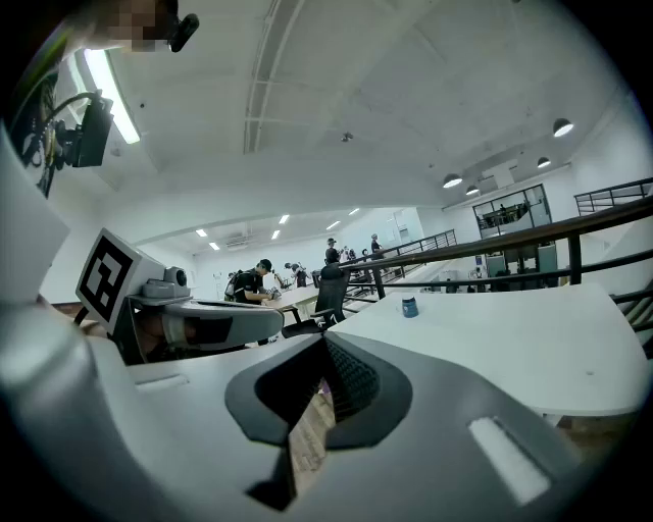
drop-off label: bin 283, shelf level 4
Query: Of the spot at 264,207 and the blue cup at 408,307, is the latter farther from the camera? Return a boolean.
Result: false
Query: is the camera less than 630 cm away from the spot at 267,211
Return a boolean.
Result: true
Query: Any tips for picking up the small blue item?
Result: Grip its sides gently, keep it upright.
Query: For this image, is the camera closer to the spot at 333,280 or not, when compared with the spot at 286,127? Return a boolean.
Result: true
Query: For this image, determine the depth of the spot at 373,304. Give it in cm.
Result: The range from the camera to the spot at 373,304 is 102 cm.
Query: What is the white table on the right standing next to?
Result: It's next to a dark metal railing.
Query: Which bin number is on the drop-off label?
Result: The label says bin 283.
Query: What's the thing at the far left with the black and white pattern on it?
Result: It's a square panel with a black and white marker printed on it.
